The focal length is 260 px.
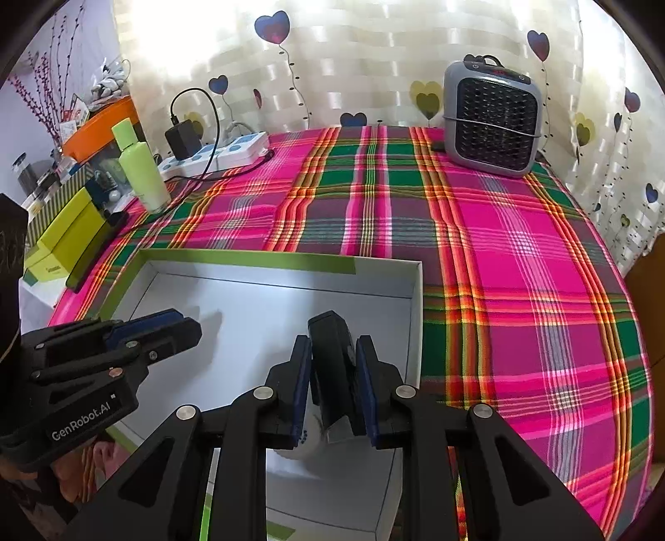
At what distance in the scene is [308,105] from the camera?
14.92 inches

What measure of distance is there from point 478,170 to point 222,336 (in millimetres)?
313

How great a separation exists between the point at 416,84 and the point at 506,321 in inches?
15.95

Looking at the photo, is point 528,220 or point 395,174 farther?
point 395,174

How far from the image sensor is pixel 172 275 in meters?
0.208

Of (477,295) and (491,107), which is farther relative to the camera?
(491,107)

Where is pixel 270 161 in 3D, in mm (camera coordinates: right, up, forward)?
(-86, 167, 329)

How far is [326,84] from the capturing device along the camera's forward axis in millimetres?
341

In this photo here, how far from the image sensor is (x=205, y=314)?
0.175 meters

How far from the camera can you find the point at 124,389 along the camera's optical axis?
0.070 meters

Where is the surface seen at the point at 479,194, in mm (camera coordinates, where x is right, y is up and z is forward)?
(151, 87, 219)

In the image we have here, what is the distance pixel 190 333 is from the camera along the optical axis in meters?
0.133

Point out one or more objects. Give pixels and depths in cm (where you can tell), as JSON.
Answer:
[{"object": "yellow-green box", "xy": [62, 246]}, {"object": "green lotion bottle", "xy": [141, 171], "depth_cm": 25.6}, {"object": "white power strip", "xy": [220, 156], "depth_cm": 32.5}, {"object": "grey fan heater", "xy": [493, 121], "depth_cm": 19.1}]

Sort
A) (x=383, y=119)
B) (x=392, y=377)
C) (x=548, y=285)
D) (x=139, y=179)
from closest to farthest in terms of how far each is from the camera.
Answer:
(x=392, y=377), (x=548, y=285), (x=139, y=179), (x=383, y=119)

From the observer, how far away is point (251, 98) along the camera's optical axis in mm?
385

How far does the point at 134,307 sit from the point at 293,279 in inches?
6.39

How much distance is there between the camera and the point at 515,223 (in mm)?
187

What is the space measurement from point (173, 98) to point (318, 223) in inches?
20.03
